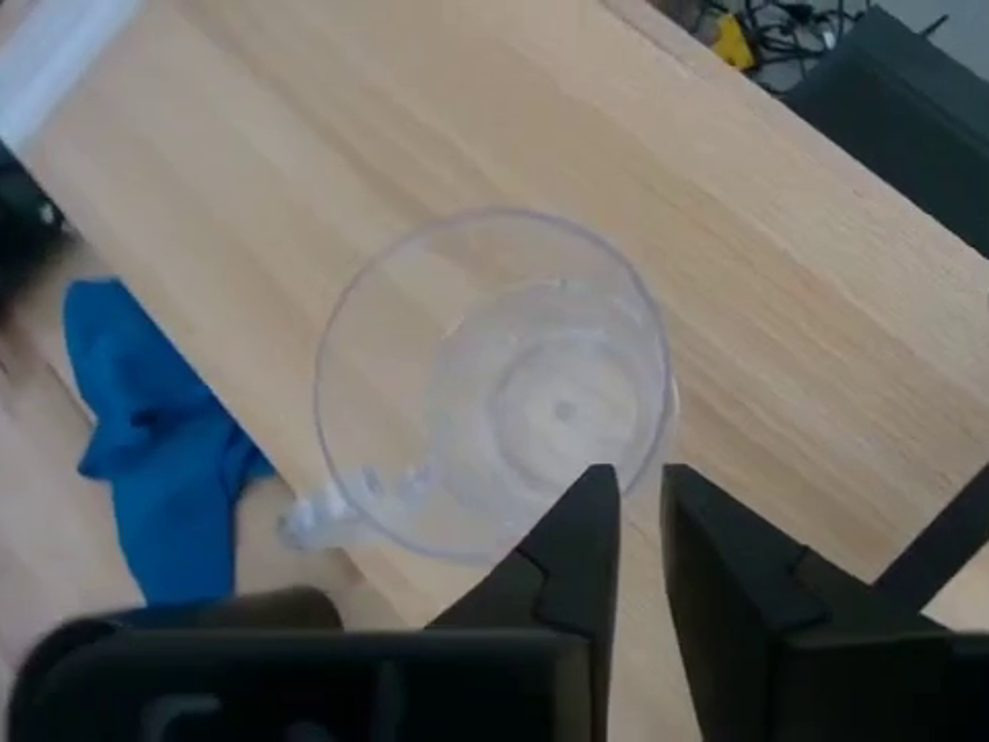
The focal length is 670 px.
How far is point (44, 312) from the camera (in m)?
0.457
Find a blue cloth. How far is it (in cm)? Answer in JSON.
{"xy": [174, 454], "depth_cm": 40.3}
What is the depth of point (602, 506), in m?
0.089
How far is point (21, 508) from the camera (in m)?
0.438
